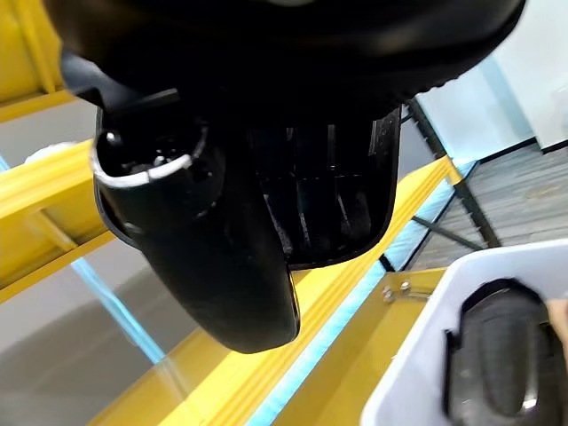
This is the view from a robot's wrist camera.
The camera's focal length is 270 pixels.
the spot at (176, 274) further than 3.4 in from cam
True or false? False.
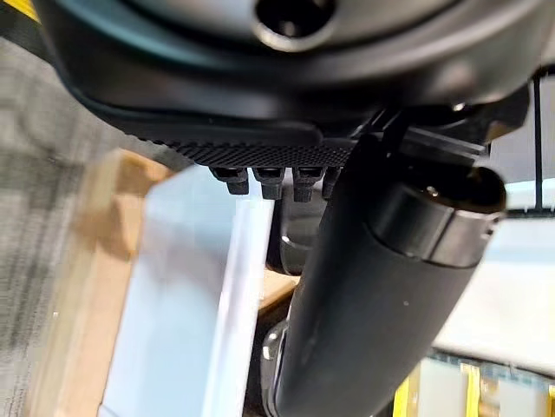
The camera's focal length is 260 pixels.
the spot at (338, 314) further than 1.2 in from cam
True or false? True.
